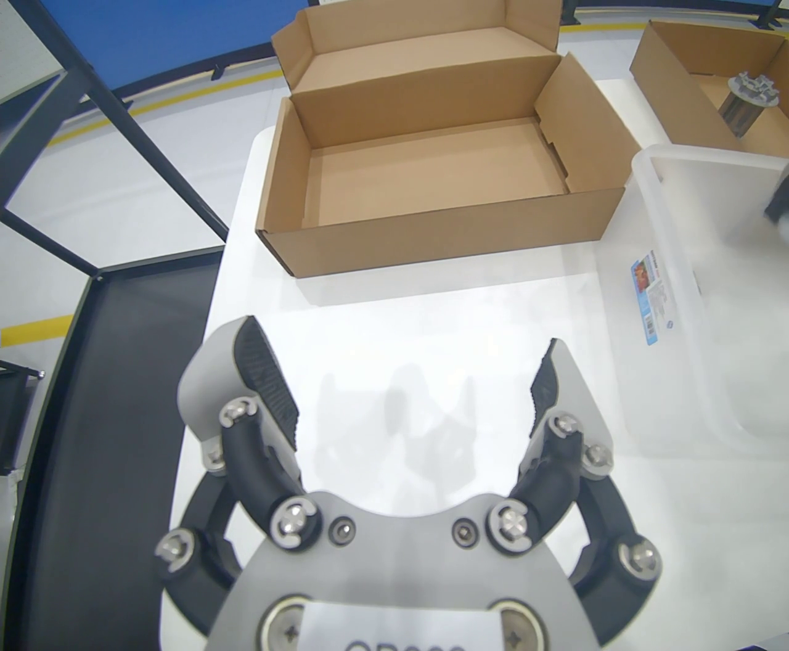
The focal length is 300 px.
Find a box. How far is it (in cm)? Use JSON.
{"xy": [434, 129], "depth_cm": 35.9}
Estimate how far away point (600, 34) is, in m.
1.29
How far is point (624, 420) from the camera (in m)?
0.21
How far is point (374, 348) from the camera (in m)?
0.25
